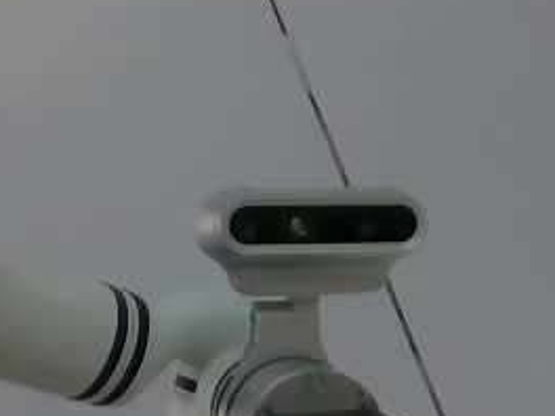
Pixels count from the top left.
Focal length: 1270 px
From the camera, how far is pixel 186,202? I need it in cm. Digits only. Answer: 92.6
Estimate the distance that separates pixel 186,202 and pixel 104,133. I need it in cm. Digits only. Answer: 7.5
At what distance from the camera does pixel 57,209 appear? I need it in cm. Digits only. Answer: 91.7
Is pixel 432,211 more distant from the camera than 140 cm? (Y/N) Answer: N
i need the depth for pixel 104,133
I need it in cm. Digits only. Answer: 91.9
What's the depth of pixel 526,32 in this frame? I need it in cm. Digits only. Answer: 94.0
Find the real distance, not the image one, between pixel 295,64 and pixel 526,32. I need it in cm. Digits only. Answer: 17.4
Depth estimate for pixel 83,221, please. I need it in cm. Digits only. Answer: 91.9
